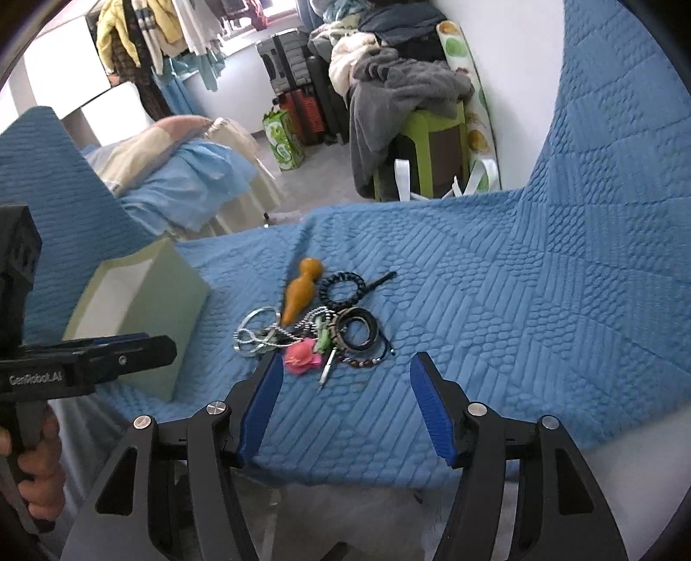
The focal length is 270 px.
What's the distance to the spot at (220, 159) from the camera position?
1) 937 millimeters
2) 425 millimeters
3) 631 millimeters
4) 1392 millimeters

3)

What's the z-distance of the spot at (380, 504) from the camera?
1) 203 millimeters
2) 980 millimeters
3) 446 millimeters

3)

How far back from the lens is the spot at (446, 486)?
1) 161 millimeters
2) 79 millimeters
3) 326 millimeters

1)

Estimate depth: the spot at (500, 168).
1) 1100 millimeters
2) 641 millimeters

2)

I want to know how far the spot at (283, 423) is from the camera.
1) 221 millimeters
2) 401 millimeters

1)

Depth check: is the spot at (169, 368) in front of the spot at (223, 201) from the camera's point of view?
1) No
2) Yes

2)

dist the spot at (500, 168) to the spot at (220, 159)?
1) 247 millimeters
2) 369 millimeters
3) 824 millimeters
4) 551 millimeters

3)

I'm wondering how far the spot at (380, 504) is from the spot at (283, 423).
1) 740 millimeters
2) 447 millimeters
3) 1224 millimeters
4) 2025 millimeters

2)

